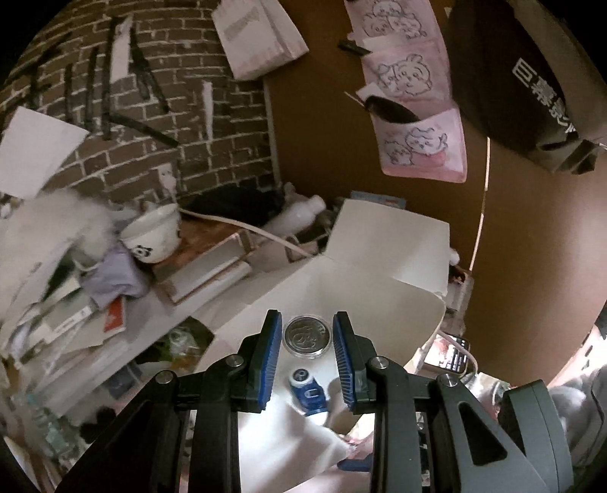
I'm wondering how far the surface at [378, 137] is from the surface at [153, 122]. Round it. About 55 cm apart.
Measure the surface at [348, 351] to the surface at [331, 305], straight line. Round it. Somewhere around 21 cm.
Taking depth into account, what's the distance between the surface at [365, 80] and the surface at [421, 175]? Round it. approx 23 cm
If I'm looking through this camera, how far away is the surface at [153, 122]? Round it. Close to 43 cm.
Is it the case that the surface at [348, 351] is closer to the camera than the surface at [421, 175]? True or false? True.
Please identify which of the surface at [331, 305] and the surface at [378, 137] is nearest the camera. Closer: the surface at [331, 305]
